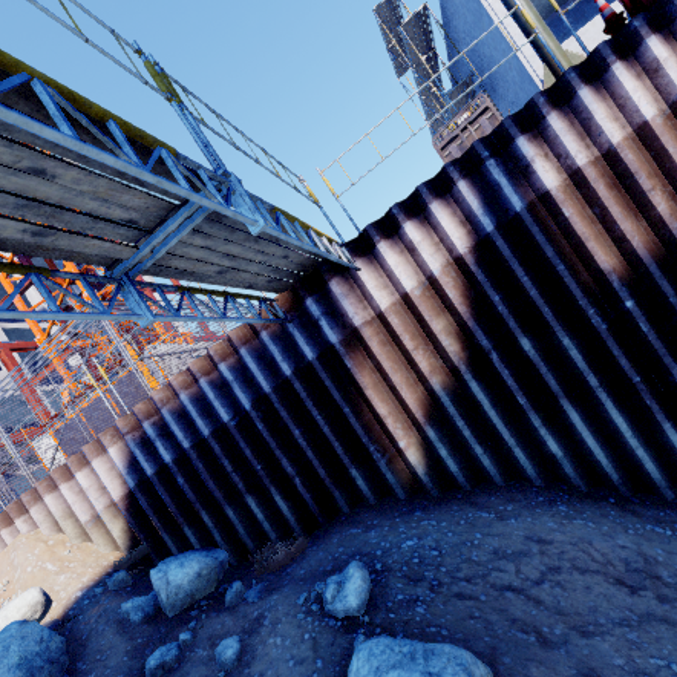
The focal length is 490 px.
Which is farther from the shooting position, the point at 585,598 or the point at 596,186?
the point at 596,186

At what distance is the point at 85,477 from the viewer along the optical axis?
9.90m

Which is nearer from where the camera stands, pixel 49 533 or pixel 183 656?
pixel 183 656

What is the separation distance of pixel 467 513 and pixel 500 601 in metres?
1.63

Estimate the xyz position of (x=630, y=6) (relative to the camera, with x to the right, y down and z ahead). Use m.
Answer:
(4.30, -4.79, 7.51)

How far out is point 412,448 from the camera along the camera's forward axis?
793 centimetres

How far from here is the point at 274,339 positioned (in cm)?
862

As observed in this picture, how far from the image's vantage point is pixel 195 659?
613 cm

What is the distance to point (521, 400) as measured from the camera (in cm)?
738

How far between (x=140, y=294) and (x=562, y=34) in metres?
24.9

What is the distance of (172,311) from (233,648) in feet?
13.9

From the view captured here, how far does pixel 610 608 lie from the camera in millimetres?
5196

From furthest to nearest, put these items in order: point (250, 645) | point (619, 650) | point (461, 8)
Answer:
point (461, 8)
point (250, 645)
point (619, 650)

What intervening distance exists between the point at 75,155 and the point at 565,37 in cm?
2547

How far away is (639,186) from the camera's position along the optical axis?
272 inches

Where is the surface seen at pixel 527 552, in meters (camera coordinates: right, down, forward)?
(2.53, 2.86, 6.12)

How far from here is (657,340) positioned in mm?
6819

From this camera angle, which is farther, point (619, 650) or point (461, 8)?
point (461, 8)

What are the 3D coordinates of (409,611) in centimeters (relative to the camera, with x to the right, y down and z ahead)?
(86, 329, 550)

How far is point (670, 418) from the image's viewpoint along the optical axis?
681cm

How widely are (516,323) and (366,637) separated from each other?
15.9ft

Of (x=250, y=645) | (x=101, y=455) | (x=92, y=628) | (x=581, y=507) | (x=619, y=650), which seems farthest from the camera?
(x=101, y=455)

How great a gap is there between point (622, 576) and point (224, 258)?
625 cm
